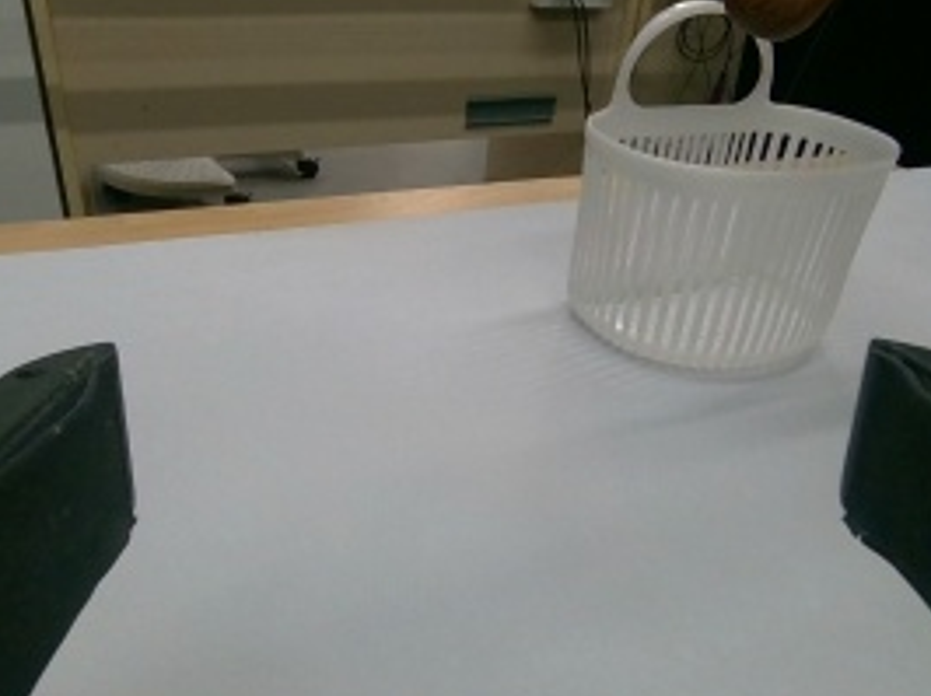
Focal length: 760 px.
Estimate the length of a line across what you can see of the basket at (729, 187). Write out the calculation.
Actual size: about 12.0 cm
Opposite edges: (588, 141), (853, 252)
Size in pixels = sqrt((853 - 588)^2 + (252 - 141)^2) = 287 px
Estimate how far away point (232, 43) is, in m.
1.354
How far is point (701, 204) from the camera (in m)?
0.292
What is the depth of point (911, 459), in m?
0.078
